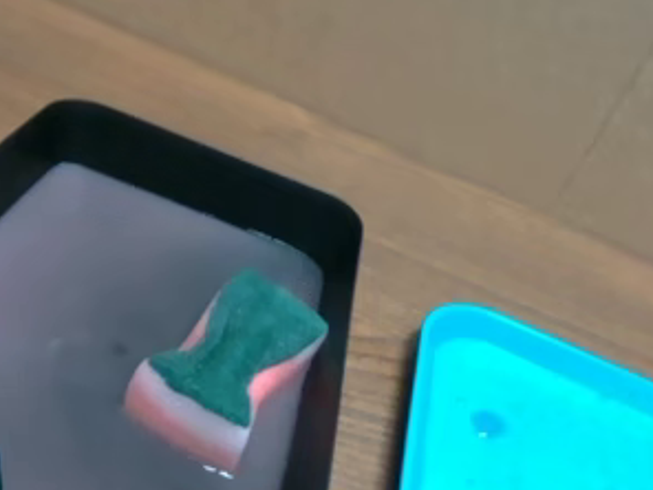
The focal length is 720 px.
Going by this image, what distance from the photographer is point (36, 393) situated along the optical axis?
0.290 m

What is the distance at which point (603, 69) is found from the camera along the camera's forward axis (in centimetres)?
56.4

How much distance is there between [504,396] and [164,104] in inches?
12.53

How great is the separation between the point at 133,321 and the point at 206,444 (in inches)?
3.24

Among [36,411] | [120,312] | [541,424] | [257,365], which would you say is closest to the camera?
[36,411]

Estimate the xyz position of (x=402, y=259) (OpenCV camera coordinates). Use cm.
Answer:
(5.1, 0.9, 47.8)

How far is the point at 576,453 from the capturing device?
1.249 feet

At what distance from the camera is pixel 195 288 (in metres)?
0.376

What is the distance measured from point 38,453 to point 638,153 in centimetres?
51.2

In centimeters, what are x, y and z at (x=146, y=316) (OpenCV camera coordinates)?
(-8.5, 3.4, 34.7)

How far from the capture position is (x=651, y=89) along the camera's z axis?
0.564 meters

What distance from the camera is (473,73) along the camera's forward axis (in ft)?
1.912

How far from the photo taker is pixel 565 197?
0.622m

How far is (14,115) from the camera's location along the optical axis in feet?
1.466

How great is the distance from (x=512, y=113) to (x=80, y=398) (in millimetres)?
429

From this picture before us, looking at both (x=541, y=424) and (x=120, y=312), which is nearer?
(x=120, y=312)

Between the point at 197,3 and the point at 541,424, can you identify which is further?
the point at 197,3

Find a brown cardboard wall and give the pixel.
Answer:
[521, 7]
